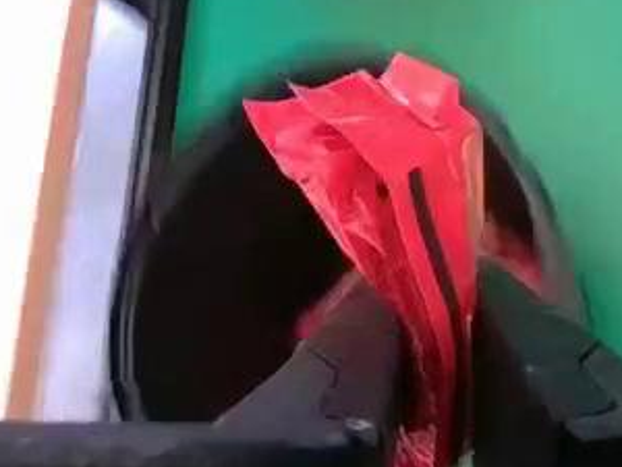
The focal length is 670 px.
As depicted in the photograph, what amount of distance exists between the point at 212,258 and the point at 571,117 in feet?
0.607

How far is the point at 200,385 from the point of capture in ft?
0.934

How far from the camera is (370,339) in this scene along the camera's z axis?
0.079 m

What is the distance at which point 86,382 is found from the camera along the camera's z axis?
460mm

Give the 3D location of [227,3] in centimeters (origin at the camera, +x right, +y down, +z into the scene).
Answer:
(-6.0, -16.6, 47.6)

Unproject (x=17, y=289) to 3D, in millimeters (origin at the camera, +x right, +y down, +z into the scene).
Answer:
(-208, 39, 491)

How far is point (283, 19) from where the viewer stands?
0.442 m

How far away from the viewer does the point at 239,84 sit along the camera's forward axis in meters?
0.450

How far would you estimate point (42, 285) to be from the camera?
494 mm

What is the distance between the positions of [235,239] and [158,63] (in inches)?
9.02

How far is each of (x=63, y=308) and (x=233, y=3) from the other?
9.80 inches

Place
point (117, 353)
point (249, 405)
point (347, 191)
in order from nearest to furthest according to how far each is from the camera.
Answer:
point (249, 405) → point (347, 191) → point (117, 353)

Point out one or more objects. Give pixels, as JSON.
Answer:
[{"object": "red wrapped candy", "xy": [382, 191]}]

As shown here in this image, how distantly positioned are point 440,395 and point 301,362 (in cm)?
2.7

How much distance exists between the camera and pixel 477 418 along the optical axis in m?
0.092

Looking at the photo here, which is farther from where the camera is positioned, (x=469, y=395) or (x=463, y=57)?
(x=463, y=57)

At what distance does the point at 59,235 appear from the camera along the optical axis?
50.8cm

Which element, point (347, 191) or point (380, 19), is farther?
point (380, 19)
